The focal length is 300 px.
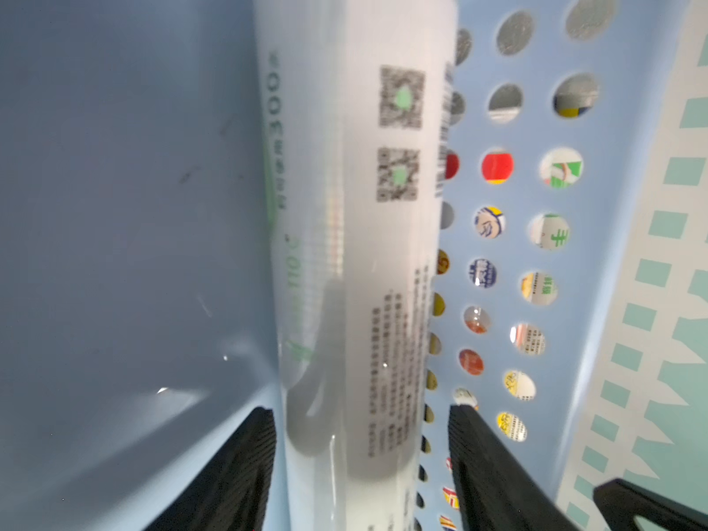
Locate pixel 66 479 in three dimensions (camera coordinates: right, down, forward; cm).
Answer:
(-7.0, 4.9, 7.4)

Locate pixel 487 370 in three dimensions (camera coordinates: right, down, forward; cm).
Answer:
(4.4, 3.2, 9.8)

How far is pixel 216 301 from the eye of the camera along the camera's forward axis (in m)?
0.090

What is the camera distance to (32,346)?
64 mm

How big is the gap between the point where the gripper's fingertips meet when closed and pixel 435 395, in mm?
36

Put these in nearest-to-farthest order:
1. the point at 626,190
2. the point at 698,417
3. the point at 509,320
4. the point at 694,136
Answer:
the point at 626,190 → the point at 509,320 → the point at 694,136 → the point at 698,417

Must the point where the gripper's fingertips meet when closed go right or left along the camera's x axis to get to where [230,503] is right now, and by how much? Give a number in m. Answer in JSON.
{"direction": "left", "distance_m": 0.029}

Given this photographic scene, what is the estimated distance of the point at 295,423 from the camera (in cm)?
9.4

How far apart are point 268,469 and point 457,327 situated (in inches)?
2.90

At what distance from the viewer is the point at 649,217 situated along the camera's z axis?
379 millimetres

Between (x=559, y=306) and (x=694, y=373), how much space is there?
1.624ft

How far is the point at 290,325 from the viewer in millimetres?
85

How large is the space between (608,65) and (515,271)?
0.156 ft

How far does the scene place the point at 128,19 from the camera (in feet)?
0.204

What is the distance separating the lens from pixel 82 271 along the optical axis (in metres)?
0.067

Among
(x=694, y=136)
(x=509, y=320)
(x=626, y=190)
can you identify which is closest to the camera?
(x=626, y=190)

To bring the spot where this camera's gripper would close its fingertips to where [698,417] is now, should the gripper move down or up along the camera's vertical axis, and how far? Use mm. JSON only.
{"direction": "down", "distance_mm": 134}

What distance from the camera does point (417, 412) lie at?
0.309 ft

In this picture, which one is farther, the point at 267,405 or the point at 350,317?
the point at 267,405

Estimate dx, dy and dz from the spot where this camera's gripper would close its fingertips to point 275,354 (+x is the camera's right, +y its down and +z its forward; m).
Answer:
(-0.029, -0.018, 0.012)

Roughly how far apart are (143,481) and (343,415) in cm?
6.1

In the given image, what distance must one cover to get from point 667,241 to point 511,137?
0.462 metres

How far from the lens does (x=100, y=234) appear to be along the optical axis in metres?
0.068

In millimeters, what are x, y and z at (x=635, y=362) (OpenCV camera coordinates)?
(397, 128, 419)

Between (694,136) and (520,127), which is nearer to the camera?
(520,127)

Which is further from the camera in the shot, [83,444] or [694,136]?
[694,136]
